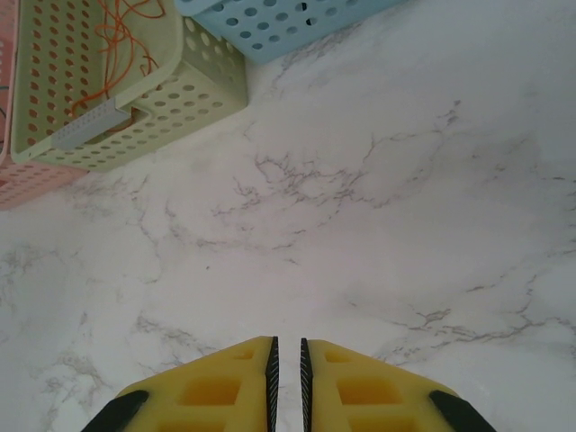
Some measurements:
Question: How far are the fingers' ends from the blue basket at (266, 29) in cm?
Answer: 22.3 cm

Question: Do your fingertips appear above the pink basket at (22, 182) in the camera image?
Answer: No

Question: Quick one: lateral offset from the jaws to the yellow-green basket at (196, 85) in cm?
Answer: Left by 6.6 cm

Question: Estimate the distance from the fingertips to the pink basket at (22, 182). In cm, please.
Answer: 41.3 cm

